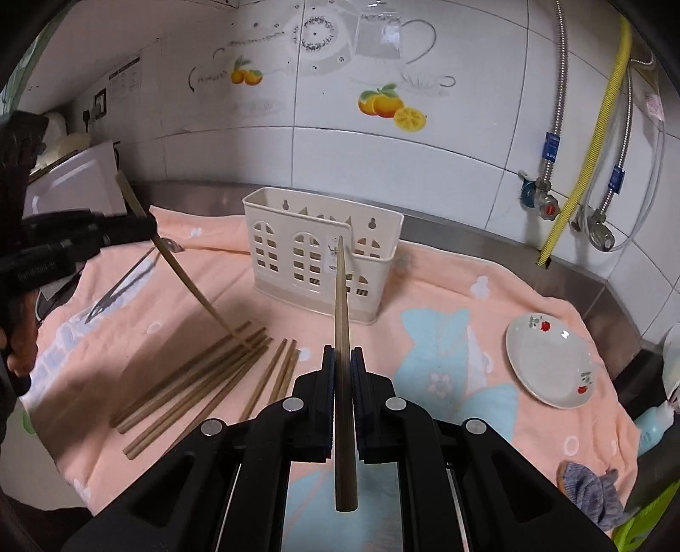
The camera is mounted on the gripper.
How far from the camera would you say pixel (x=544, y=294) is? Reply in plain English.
The depth is 36 centimeters.
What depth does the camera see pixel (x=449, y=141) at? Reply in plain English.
31 centimeters, roughly.
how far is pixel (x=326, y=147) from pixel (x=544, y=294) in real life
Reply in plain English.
I get 45 centimeters.
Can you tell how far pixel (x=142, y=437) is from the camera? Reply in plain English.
Looks like 19 centimeters.
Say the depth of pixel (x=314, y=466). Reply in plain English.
Approximately 21 centimeters.
